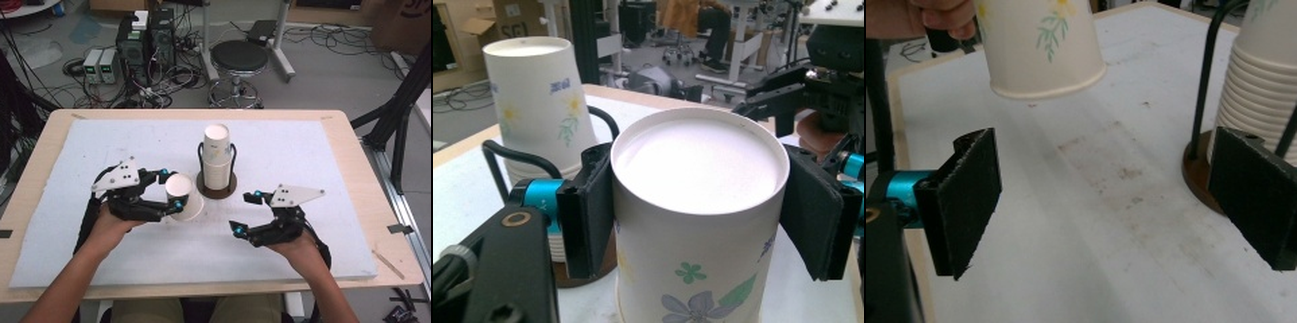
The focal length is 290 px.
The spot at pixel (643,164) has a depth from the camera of 9 cm.
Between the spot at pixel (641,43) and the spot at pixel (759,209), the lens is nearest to the spot at pixel (759,209).
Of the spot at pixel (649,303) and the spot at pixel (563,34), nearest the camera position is the spot at pixel (649,303).
